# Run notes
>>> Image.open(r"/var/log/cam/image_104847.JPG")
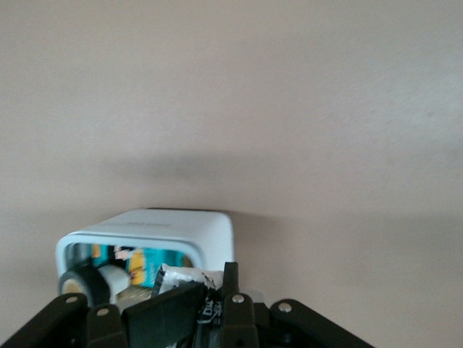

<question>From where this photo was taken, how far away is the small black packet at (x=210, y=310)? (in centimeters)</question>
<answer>13.2 cm</answer>
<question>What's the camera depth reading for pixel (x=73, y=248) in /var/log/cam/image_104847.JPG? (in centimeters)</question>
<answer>27.2 cm</answer>
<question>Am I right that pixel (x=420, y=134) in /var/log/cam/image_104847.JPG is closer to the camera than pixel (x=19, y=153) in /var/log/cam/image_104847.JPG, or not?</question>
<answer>yes</answer>
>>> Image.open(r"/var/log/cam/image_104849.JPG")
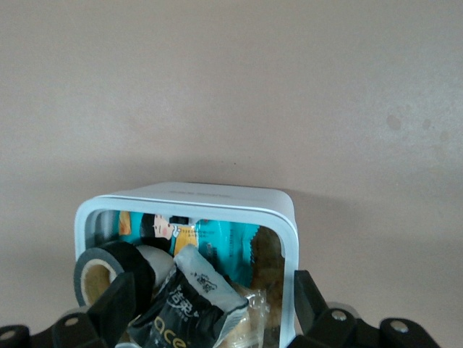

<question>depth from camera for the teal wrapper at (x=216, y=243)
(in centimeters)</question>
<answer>18.6 cm</answer>
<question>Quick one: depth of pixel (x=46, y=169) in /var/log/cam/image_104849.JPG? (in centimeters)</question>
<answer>33.4 cm</answer>
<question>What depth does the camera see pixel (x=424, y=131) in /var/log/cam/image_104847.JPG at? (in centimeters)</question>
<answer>28.5 cm</answer>
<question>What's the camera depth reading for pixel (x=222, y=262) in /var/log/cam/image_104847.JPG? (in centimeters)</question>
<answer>28.1 cm</answer>
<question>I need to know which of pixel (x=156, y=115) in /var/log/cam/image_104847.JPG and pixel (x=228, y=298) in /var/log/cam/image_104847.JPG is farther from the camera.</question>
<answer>pixel (x=156, y=115) in /var/log/cam/image_104847.JPG</answer>
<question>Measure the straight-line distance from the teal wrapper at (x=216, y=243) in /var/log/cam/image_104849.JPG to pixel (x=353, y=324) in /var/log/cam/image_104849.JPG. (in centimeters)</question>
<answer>10.3 cm</answer>
